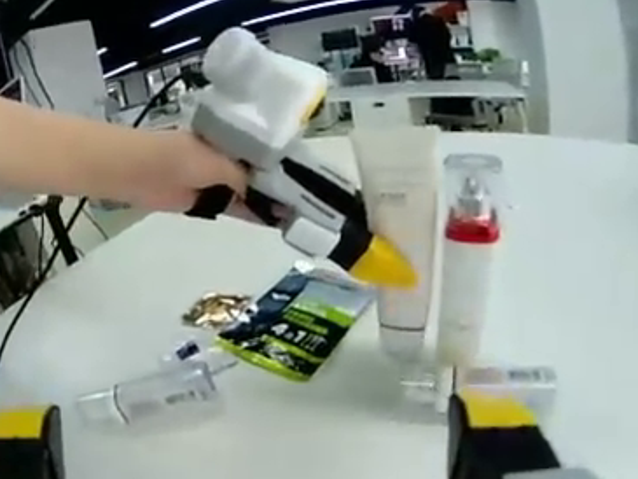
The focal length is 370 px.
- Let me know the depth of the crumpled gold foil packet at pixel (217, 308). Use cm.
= 39.6
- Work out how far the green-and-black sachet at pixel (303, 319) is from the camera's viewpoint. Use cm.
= 35.7
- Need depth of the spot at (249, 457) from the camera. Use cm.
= 22.3
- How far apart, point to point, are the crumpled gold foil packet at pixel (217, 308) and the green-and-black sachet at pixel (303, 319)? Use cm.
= 10.5
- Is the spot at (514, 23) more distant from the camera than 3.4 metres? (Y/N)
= Y.
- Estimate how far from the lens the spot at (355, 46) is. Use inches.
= 202.1
